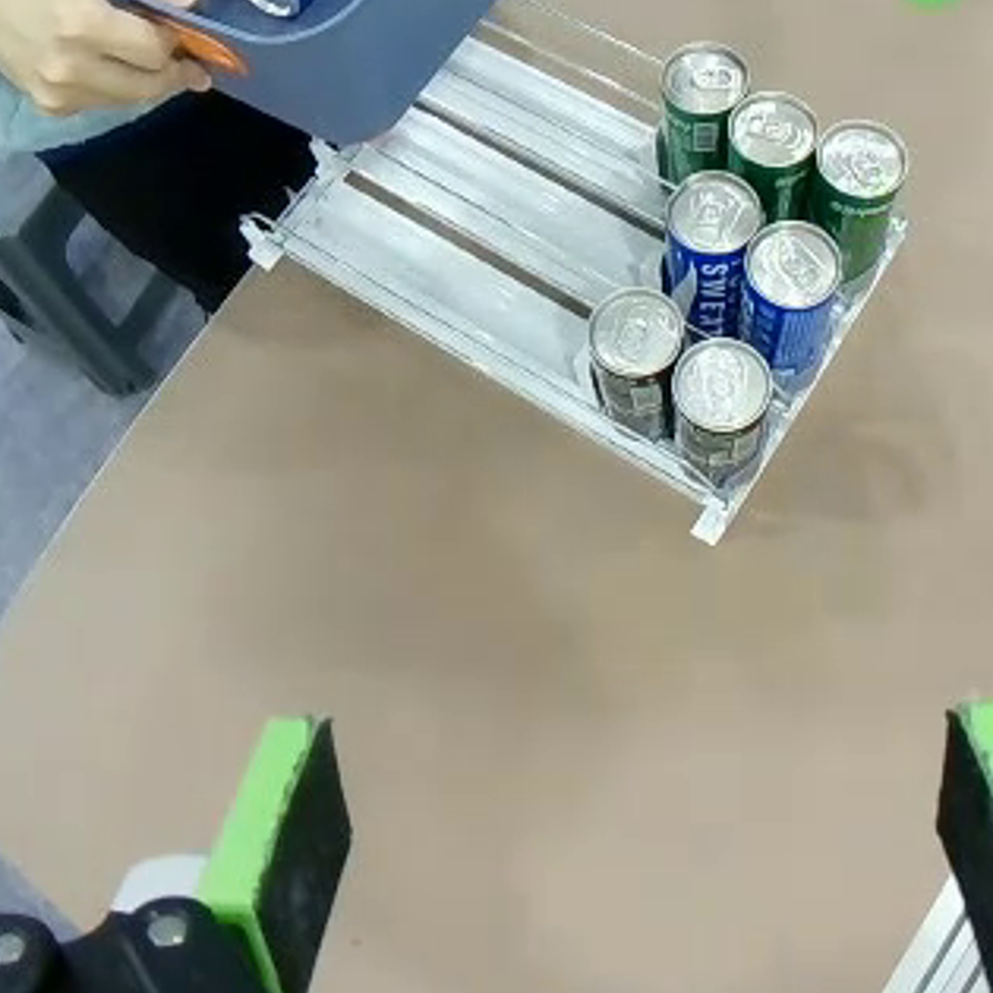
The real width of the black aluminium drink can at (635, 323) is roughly 0.042 m.
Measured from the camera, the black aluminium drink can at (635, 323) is 0.601 m away.
